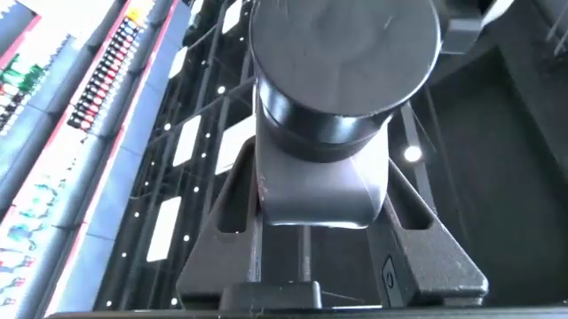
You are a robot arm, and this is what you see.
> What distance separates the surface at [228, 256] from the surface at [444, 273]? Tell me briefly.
I get 5.4 cm.
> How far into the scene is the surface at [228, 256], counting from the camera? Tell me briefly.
Close to 7.6 cm.
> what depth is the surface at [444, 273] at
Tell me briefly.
About 7.0 cm.
